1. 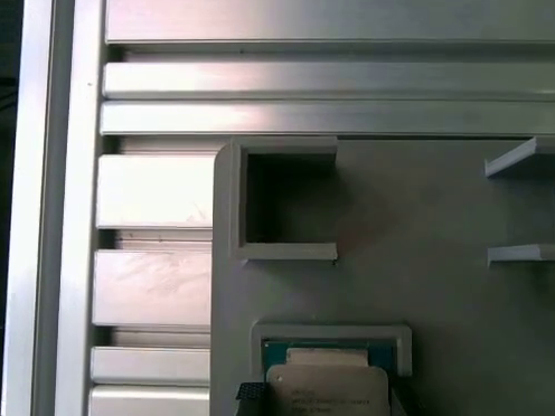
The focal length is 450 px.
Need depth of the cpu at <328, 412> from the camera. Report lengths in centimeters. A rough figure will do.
I'd say 15 cm.

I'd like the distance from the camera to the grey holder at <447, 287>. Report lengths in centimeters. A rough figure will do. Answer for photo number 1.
Looks like 17 cm.

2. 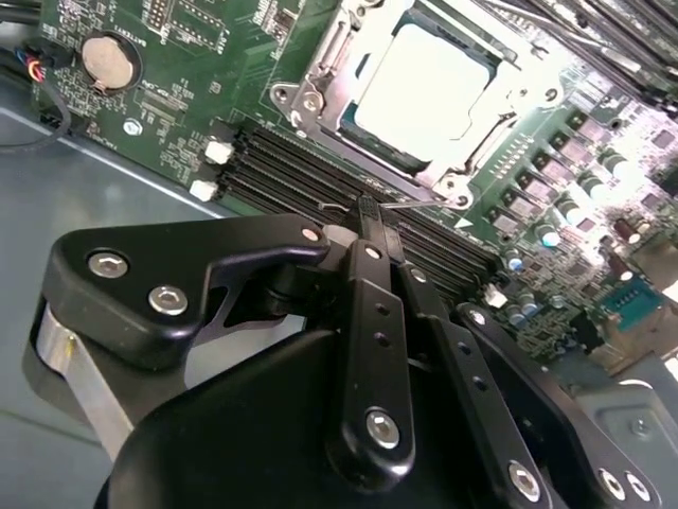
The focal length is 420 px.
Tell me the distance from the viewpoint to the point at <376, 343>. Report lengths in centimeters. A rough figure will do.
8 cm from the camera.

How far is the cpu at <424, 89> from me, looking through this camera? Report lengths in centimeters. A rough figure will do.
Looks like 16 cm.

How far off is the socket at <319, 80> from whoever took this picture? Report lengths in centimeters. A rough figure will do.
Close to 17 cm.

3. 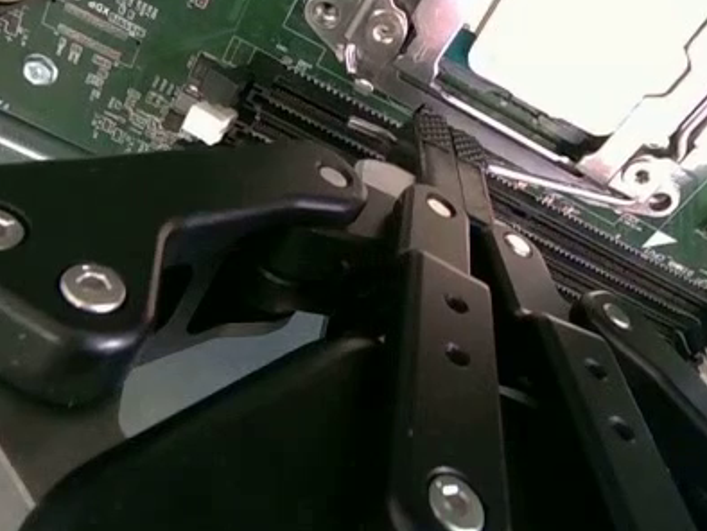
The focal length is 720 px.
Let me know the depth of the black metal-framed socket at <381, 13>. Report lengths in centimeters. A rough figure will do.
It's roughly 14 cm from the lens.

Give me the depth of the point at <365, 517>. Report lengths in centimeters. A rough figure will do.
7 cm from the camera.

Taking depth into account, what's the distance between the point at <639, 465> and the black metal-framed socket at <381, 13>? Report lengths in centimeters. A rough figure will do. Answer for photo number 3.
About 10 cm apart.

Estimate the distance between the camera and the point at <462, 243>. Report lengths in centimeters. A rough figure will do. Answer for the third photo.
The camera is 11 cm from the point at <462, 243>.

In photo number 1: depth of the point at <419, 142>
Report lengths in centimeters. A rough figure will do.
Roughly 18 cm from the viewpoint.

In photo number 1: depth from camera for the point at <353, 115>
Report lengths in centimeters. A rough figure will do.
18 cm.

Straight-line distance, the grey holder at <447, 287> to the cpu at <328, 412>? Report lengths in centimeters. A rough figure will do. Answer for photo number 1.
Straight line: 6 cm.

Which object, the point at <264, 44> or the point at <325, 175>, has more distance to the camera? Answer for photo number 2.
The point at <325, 175> is deeper.

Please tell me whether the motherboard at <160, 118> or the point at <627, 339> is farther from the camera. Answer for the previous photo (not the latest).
The point at <627, 339>, by depth.

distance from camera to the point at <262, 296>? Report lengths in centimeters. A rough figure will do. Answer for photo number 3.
Approximately 11 cm.

